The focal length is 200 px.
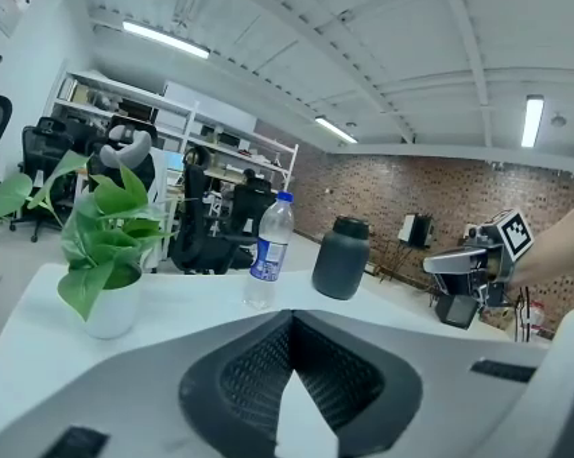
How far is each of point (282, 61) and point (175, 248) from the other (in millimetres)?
2723

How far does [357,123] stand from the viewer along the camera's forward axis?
357.0 cm

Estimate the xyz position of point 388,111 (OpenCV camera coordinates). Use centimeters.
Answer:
(157.4, -177.4, 261.4)

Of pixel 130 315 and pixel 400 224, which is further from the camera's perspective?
pixel 400 224

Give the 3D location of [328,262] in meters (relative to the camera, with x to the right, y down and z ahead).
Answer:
(0.107, 0.087, 0.528)

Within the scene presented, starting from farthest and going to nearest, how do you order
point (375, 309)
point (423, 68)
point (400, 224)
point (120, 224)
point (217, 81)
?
point (400, 224) → point (217, 81) → point (423, 68) → point (375, 309) → point (120, 224)

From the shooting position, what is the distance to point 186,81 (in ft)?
8.89

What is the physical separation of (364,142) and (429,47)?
2.99m

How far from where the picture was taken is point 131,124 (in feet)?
2.99

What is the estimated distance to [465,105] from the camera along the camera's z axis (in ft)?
6.26

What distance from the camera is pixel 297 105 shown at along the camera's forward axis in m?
3.32

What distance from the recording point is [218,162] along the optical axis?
2.91 metres

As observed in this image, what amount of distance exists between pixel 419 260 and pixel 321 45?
3763 millimetres

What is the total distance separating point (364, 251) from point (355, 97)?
3.19 metres

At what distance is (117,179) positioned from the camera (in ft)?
3.13

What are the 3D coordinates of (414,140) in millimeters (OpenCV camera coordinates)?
(2558, -1710, 3440)

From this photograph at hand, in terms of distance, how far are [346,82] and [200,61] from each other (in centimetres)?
221.7

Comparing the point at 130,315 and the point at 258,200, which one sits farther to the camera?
the point at 258,200

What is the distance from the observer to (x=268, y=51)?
2.10 m

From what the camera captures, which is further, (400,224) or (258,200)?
(400,224)

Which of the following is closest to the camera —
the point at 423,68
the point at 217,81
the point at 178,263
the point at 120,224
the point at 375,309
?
the point at 120,224

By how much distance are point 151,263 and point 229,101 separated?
341.4 cm

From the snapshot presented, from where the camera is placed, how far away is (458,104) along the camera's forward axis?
1.95 metres
